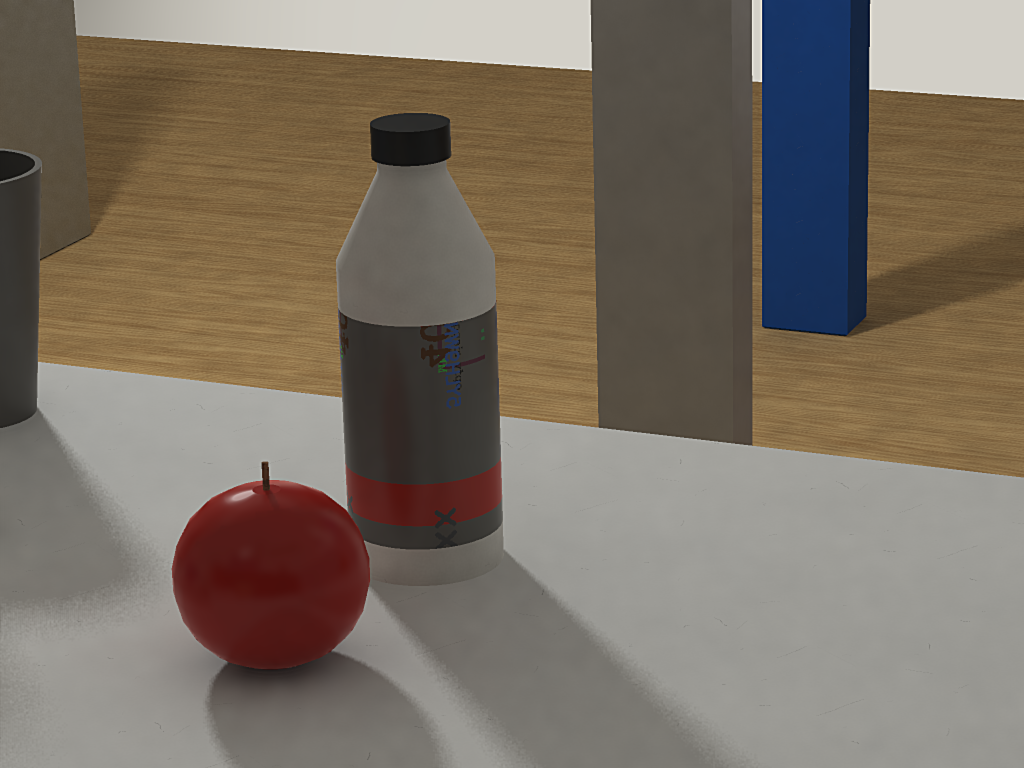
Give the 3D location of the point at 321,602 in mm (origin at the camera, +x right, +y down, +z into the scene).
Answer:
(-66, 76, 1037)

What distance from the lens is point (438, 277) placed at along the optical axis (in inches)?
43.22

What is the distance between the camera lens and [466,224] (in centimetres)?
111.0

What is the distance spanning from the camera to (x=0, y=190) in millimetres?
1280

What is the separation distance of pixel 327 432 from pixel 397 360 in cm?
20.3

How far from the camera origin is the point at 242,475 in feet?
4.119

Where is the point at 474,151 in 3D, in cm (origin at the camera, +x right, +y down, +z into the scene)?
(-6.8, -42.3, 542.0)

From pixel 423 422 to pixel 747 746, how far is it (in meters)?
0.195

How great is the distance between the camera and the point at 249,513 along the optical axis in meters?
1.040

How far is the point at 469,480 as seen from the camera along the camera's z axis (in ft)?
3.700

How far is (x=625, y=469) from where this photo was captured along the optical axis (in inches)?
49.21

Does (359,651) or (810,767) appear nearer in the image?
(810,767)

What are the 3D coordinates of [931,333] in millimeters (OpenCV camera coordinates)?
(610, -73, 4330)

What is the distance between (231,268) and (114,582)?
362.0 cm

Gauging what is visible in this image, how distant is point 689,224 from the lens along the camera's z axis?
2995 millimetres

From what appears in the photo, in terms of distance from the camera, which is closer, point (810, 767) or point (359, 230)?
point (810, 767)

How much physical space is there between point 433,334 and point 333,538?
3.95 inches

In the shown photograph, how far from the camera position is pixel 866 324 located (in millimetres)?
4379

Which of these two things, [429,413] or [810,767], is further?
[429,413]

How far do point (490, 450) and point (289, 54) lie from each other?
5181 millimetres

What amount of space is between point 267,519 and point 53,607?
0.130m
